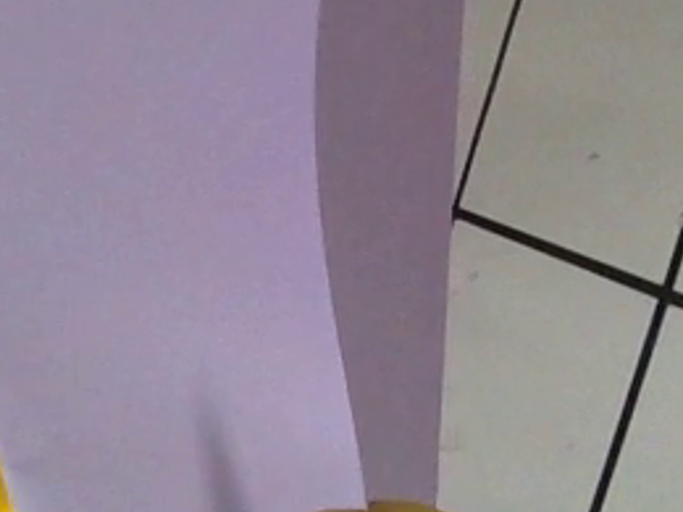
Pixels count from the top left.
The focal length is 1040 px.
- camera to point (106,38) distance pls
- 11.7cm
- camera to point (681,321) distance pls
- 27.7cm
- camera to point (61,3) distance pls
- 11.8cm
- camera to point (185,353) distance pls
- 12.3cm
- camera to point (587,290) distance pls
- 30.7cm
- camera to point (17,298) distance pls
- 12.7cm
